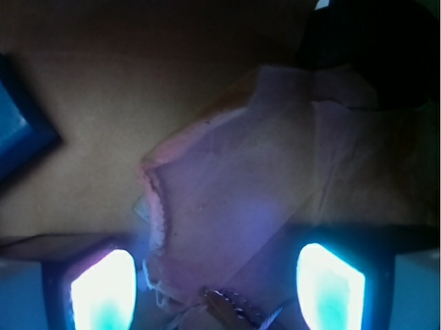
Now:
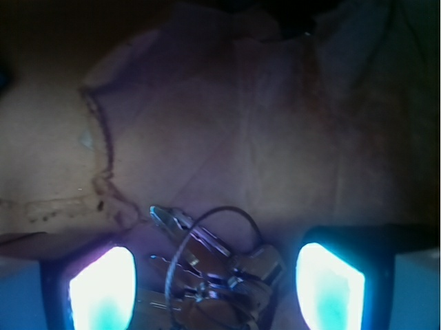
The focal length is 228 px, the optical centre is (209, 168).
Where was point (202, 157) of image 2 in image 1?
[267, 233]
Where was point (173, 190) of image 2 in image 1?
[231, 269]
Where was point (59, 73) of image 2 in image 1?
[118, 133]
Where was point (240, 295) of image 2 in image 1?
out of view
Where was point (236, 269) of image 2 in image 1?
out of view
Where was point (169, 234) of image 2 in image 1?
[221, 318]
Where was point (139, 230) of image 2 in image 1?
[189, 312]
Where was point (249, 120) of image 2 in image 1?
[324, 193]
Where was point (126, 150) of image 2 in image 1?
[184, 223]
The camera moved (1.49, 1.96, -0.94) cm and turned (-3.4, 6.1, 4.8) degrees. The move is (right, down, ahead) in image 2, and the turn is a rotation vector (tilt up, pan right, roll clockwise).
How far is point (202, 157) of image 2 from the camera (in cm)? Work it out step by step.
Match in image 1: (267, 233)
Lens distortion: small
Without the rotation = (267, 233) rotated by (3.4, -6.1, -4.8) degrees = (246, 213)
Shift in y = 213 - 157 = 56 px
Pixels from centre = 213 - 168 = 45 px
Depth = (focal length × move down - pixels from centre × move ahead) / shift = (228 × 1.96 - 45 × (-0.94)) / 56 = (446.88 - (-42.3)) / 56 = 489.18 / 56 = 8.7 cm
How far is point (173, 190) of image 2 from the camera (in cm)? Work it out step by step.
Match in image 1: (231, 269)
Lens distortion: small
Without the rotation = (231, 269) rotated by (3.4, -6.1, -4.8) degrees = (214, 252)
Shift in y = 252 - 190 = 62 px
Pixels from centre = 252 - 168 = 84 px
Depth = (focal length × move down - pixels from centre × move ahead) / shift = (228 × 1.96 - 84 × (-0.94)) / 62 = (446.88 - (-78.96)) / 62 = 525.84 / 62 = 8.5 cm
